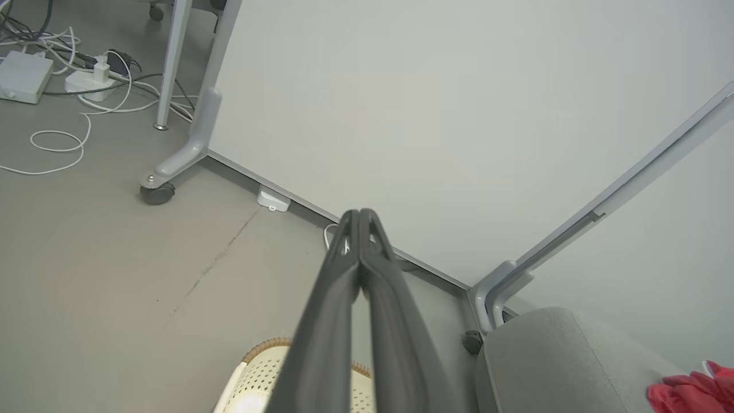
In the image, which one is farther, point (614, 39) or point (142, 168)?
point (142, 168)

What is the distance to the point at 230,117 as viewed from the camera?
2.301ft

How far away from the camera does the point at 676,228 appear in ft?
2.403

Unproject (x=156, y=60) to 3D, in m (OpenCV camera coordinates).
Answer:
(-0.877, -0.570, 1.130)

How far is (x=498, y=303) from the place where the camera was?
92.9 centimetres

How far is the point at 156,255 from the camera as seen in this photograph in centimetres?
55.6

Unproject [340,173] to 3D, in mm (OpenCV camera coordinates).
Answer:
(-71, -64, 752)

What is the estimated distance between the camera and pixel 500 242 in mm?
823

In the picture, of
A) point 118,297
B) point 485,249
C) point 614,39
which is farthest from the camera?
point 485,249

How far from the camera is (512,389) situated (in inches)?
22.00

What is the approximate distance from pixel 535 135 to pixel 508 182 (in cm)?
13.2

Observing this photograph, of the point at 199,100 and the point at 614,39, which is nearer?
the point at 614,39

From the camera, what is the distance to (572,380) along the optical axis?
0.480m

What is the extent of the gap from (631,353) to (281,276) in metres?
0.751

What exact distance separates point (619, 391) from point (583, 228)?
447 mm

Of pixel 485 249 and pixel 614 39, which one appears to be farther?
pixel 485 249

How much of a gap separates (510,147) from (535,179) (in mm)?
116

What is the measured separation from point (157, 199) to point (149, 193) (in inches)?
1.02

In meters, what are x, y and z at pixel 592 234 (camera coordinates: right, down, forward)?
(0.636, 0.104, 0.775)

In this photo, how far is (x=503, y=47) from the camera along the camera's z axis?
22.26 inches

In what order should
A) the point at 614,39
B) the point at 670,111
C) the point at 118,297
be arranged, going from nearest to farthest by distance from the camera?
the point at 118,297 → the point at 614,39 → the point at 670,111

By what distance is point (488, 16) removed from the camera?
1.772 ft

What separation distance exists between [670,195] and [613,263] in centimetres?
24.6
